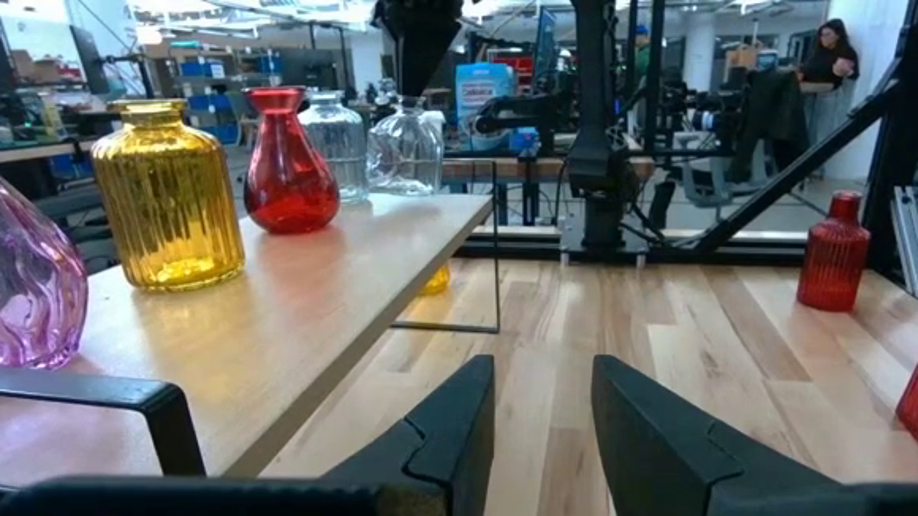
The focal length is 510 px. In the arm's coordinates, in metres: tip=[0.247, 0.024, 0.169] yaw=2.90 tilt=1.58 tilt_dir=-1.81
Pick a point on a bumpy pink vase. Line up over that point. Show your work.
Bumpy pink vase: at (41, 282)
Where the gripper would land: below the image
Error right in the image ≈ -0.180 m
Error up in the image ≈ 0.077 m
Image right, in the arm's axes = (cos(yaw), sin(yaw)) = (cos(2.90), sin(2.90)) = (-0.971, 0.239)
Image up, in the arm's axes = (-sin(yaw), cos(yaw)) = (-0.239, -0.971)
Move = error right × image right + error up × image up = -0.180 × (-0.971, 0.239) + 0.077 × (-0.239, -0.971) = (0.156, -0.118) m
New position = tip + move = (0.247, 0.024) + (0.156, -0.118) = (0.403, -0.094) m
Length of the move = √(0.156² + (-0.118)²) = 0.196 m
Already lined up (within 0.02 m)? 0.196 ≥ 0.02, so no
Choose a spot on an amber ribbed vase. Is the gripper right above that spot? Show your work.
Amber ribbed vase: at (160, 159)
Where the gripper would land: below the image
Error right in the image ≈ -0.176 m
Error up in the image ≈ 0.155 m
Image right, in the arm's axes = (cos(yaw), sin(yaw)) = (cos(2.90), sin(2.90)) = (-0.971, 0.239)
Image up, in the arm's axes = (-sin(yaw), cos(yaw)) = (-0.239, -0.971)
Move = error right × image right + error up × image up = -0.176 × (-0.971, 0.239) + 0.155 × (-0.239, -0.971) = (0.134, -0.193) m
New position = tip + move = (0.247, 0.024) + (0.134, -0.193) = (0.381, -0.169) m
Length of the move = √(0.134² + (-0.193)²) = 0.235 m
Lined up (within 0.02 m)? 0.235 ≥ 0.02, so no
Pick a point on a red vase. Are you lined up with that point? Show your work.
Red vase: at (290, 192)
Where the gripper would land: below the image
Error right in the image ≈ -0.164 m
Error up in the image ≈ 0.269 m
Image right, in the arm's axes = (cos(yaw), sin(yaw)) = (cos(2.90), sin(2.90)) = (-0.971, 0.239)
Image up, in the arm's axes = (-sin(yaw), cos(yaw)) = (-0.239, -0.971)
Move = error right × image right + error up × image up = -0.164 × (-0.971, 0.239) + 0.269 × (-0.239, -0.971) = (0.095, -0.300) m
New position = tip + move = (0.247, 0.024) + (0.095, -0.300) = (0.342, -0.276) m
Length of the move = √(0.095² + (-0.300)²) = 0.315 m
Lined up (within 0.02 m)? 0.315 ≥ 0.02, so no
